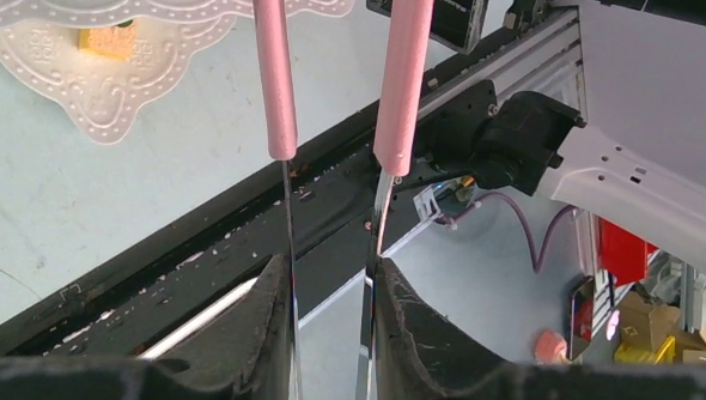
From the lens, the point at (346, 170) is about 20.0in away.
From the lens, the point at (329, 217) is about 19.8in away.
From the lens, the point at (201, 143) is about 16.1in away.
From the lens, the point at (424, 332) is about 3.5in away.
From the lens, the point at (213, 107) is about 16.1in away.
